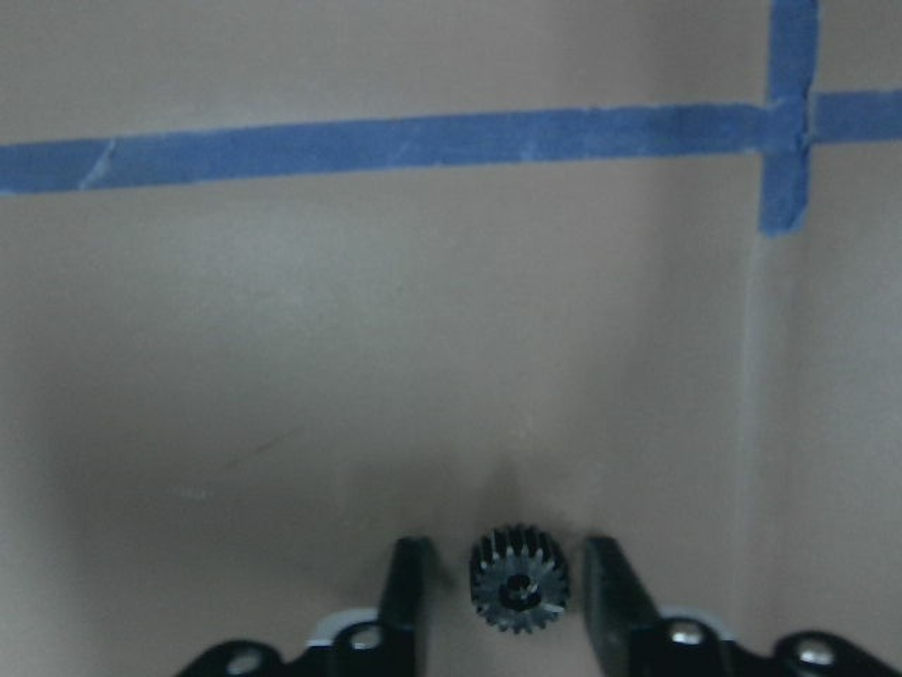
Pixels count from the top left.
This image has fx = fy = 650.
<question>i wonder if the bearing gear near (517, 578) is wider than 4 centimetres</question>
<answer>No</answer>
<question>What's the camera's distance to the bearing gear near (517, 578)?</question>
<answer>13.7 centimetres</answer>
